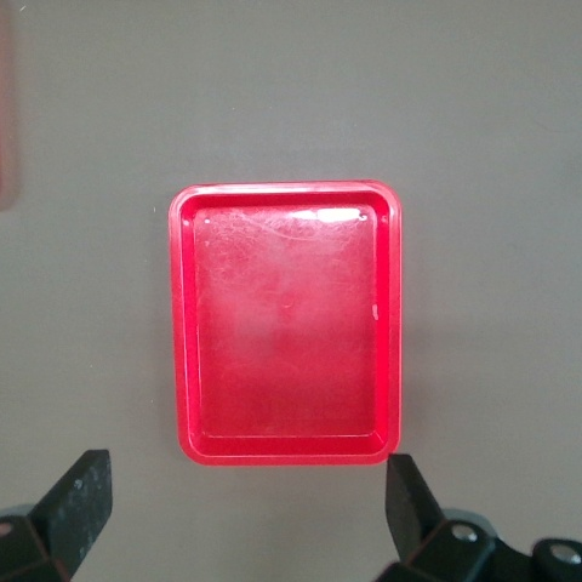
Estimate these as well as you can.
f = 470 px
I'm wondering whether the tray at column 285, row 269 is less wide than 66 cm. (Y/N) Y
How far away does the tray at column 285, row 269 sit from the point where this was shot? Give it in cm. 57 cm
